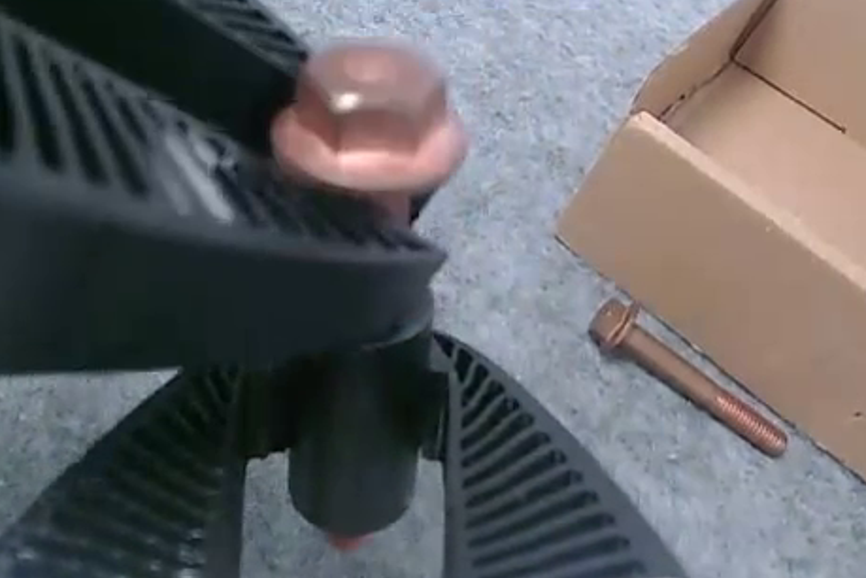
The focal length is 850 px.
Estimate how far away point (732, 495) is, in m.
0.279
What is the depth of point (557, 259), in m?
0.324
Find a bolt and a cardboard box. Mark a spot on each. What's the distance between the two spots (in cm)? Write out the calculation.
Bolt: pixel (617, 333), depth: about 29.1 cm
Cardboard box: pixel (800, 157), depth: about 40.4 cm
Difference in the image plane: about 13.1 cm
Depth difference = 40.4 - 29.1 = 11.3 cm
Distance = sqrt(difference in the image plane^2 + depth difference^2) = sqrt(13.1^2 + 11.3^2) = 17.3 cm
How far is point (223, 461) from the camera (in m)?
0.097
